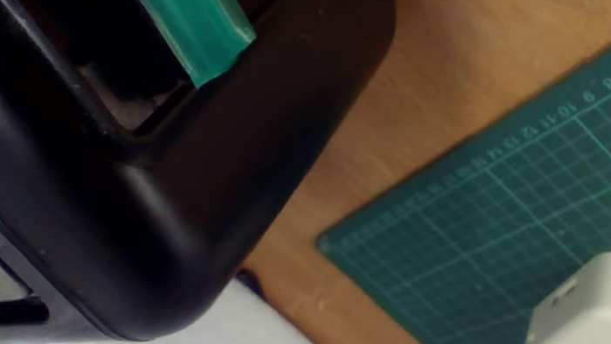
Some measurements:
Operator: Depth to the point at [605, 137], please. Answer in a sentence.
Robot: The point at [605, 137] sits 41.9 cm from the camera.
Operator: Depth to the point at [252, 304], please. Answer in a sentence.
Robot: The point at [252, 304] sits 69.0 cm from the camera.
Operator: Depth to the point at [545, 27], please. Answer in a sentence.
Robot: The point at [545, 27] sits 41.1 cm from the camera.
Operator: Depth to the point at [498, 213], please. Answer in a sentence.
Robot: The point at [498, 213] sits 49.1 cm from the camera.
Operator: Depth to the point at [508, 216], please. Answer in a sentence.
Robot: The point at [508, 216] sits 49.0 cm from the camera.
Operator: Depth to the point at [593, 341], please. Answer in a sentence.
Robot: The point at [593, 341] sits 44.2 cm from the camera.
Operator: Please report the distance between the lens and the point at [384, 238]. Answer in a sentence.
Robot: Judging by eye, the point at [384, 238] is 56.3 cm from the camera.
